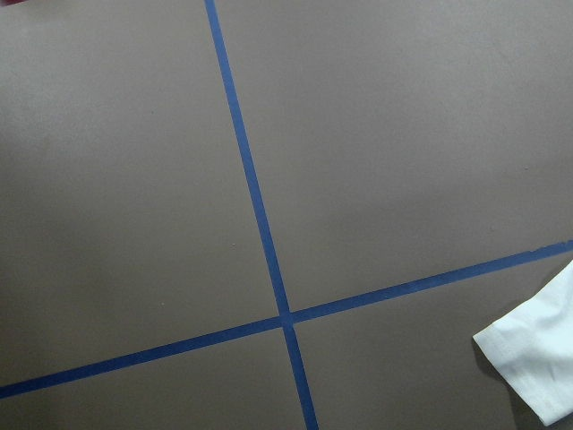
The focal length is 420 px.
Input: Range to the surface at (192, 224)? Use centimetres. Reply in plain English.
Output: It's 40 centimeters away.
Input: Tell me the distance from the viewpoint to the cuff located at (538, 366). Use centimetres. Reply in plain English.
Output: Estimated at 35 centimeters.
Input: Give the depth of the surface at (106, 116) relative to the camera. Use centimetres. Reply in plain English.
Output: 42 centimeters, roughly.
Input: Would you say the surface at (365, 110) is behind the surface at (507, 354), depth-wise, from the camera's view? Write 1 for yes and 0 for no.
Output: 1
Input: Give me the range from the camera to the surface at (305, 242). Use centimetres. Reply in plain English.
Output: 39 centimeters from the camera.
